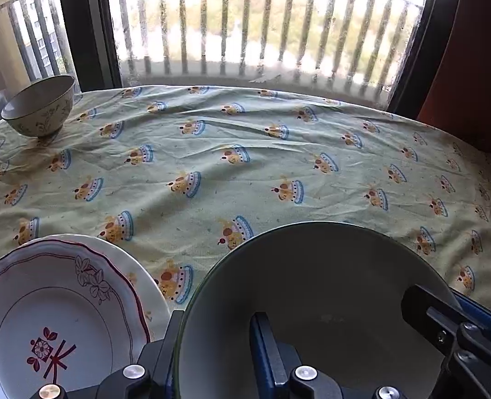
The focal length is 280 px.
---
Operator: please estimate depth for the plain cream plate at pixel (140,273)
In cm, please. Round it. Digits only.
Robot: 19
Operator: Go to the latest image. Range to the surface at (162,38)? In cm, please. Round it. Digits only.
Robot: 57
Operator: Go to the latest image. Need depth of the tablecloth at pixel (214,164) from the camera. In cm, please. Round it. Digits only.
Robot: 32
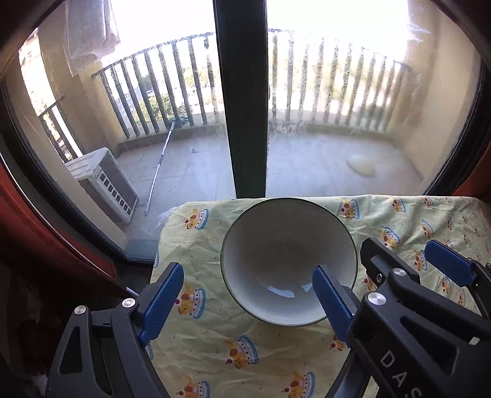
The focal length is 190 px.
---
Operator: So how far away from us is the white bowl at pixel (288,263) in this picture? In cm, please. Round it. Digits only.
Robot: 20
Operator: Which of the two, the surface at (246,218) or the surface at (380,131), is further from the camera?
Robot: surface at (380,131)
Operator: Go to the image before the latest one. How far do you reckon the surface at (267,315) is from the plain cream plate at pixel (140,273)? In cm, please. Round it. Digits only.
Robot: 12
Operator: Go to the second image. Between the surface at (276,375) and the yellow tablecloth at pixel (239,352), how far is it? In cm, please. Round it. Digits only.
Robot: 5
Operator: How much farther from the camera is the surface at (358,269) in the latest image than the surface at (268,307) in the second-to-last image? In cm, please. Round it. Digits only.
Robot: 10
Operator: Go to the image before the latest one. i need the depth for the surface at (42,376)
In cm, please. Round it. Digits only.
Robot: 14
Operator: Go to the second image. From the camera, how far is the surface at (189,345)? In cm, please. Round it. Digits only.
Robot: 16
